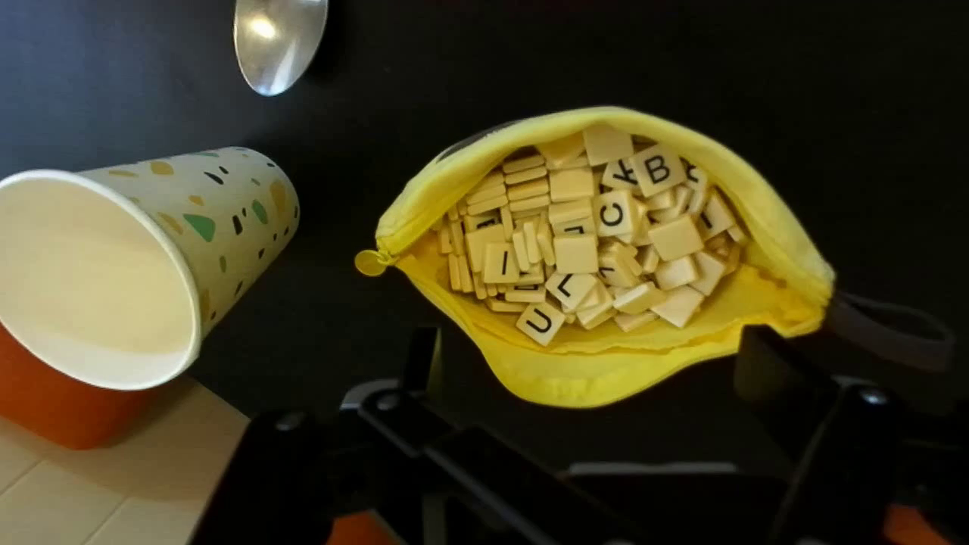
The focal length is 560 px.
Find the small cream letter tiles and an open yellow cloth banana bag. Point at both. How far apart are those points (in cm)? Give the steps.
Small cream letter tiles: at (576, 253), depth: about 24.8 cm
Open yellow cloth banana bag: at (576, 382), depth: about 25.1 cm
Gap across the image: about 5.8 cm
Depth gap = 25.1 - 24.8 = 0.3 cm
Distance = sqrt(gap across the image^2 + depth gap^2) = sqrt(5.8^2 + 0.3^2) = 5.8 cm
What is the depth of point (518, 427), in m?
0.342
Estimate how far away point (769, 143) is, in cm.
25.0
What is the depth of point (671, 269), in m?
0.252
